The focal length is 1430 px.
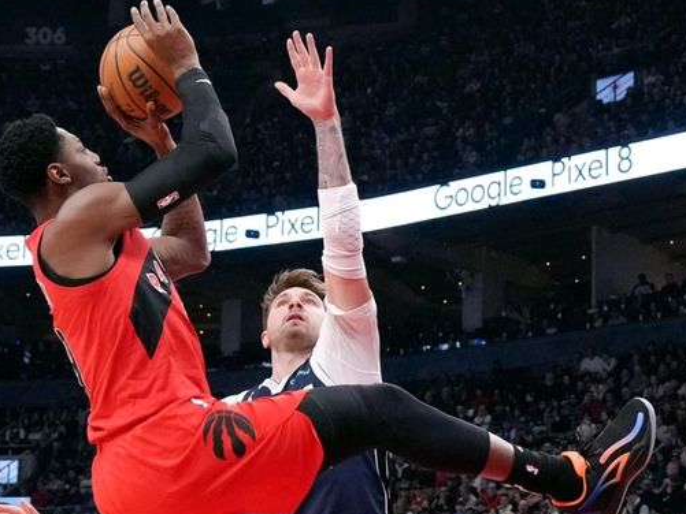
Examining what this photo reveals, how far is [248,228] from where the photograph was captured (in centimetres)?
2881

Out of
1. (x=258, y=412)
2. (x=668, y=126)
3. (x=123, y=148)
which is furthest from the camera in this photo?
(x=123, y=148)

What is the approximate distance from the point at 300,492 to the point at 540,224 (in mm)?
25262

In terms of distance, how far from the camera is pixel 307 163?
31037 mm

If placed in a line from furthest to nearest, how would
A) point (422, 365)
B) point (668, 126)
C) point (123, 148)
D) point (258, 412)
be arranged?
point (123, 148) → point (422, 365) → point (668, 126) → point (258, 412)

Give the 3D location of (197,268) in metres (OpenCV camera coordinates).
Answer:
(-0.48, 0.04, 4.71)

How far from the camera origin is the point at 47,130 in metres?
4.11

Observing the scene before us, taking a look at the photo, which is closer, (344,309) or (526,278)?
(344,309)

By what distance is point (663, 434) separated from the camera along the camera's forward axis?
18.7 m

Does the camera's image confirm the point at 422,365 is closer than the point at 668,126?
No

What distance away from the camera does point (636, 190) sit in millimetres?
25641

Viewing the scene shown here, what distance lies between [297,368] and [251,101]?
31.1 meters

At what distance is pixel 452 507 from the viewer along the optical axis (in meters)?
19.4

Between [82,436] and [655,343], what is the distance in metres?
12.0

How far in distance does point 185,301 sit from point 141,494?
33.0 m

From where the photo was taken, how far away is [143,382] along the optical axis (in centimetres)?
391

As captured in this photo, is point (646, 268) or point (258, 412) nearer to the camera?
point (258, 412)

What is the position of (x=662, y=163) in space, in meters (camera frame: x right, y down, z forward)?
(5.29, -1.56, 23.80)

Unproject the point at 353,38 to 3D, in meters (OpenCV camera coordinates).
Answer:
(0.28, -5.55, 36.45)

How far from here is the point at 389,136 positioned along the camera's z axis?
101 feet

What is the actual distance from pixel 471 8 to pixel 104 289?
31697 mm

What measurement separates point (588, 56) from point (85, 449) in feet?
43.1

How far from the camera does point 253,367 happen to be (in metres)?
30.9
